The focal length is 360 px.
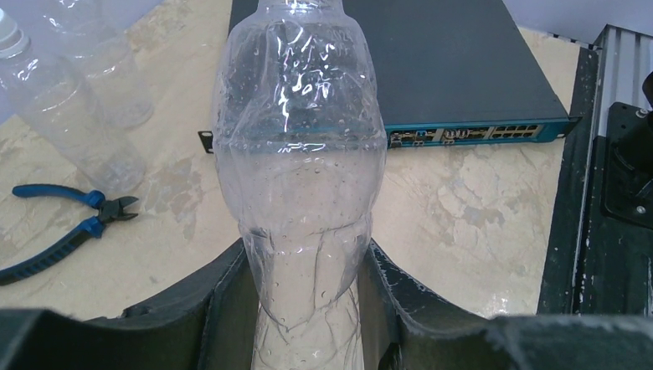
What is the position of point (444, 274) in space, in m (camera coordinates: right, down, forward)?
(0.126, 0.096, 0.385)

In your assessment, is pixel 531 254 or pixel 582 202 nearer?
pixel 531 254

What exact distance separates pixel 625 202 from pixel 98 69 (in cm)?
63.5

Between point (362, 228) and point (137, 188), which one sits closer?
point (362, 228)

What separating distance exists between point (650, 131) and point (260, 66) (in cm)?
49.8

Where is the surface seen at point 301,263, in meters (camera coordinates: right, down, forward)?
(-0.007, 0.023, 0.107)

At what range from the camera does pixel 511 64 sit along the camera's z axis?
50.2 centimetres

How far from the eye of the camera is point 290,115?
9.5 centimetres

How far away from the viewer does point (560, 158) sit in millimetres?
469

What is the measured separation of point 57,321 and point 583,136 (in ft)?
1.951

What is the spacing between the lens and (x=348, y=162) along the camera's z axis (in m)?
0.099

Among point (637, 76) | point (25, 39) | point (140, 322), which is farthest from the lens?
point (637, 76)

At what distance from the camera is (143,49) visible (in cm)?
58.0

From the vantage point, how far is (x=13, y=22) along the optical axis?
10.85 inches

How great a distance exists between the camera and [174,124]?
0.494 m

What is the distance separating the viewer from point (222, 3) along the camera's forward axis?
25.59 inches

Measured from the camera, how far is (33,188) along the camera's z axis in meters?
0.422

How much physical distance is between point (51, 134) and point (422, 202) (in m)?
0.388

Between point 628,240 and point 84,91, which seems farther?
point 628,240

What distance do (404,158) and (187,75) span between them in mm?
349

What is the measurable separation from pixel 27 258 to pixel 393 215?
40.7 cm

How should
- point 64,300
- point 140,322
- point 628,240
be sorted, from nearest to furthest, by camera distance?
point 140,322, point 64,300, point 628,240

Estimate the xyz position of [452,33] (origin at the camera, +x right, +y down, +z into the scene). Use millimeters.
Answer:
(190, -229, 538)
